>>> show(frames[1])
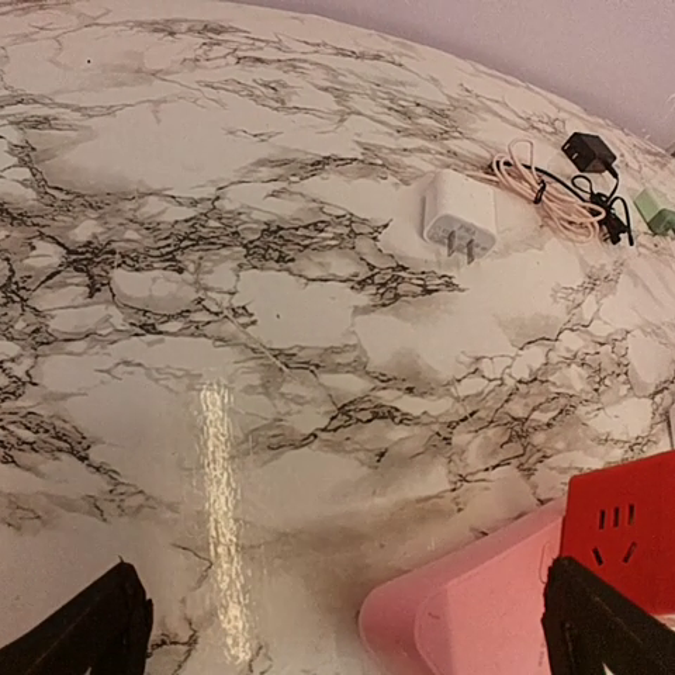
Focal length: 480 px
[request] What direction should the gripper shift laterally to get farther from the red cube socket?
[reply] left
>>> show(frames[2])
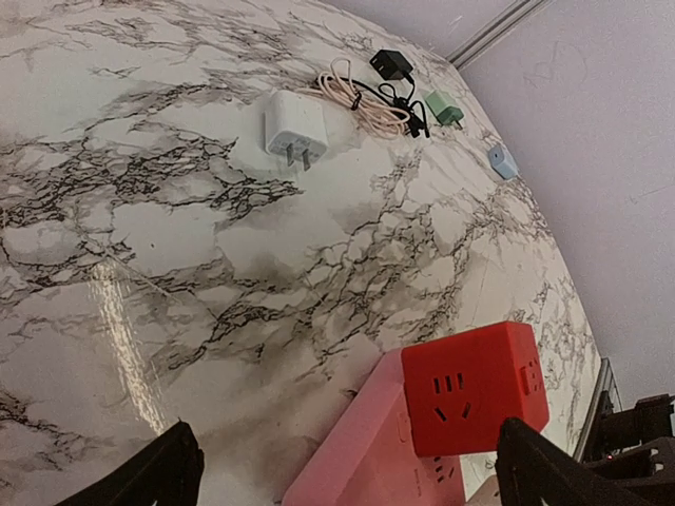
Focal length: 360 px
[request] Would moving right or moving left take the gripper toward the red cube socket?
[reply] right
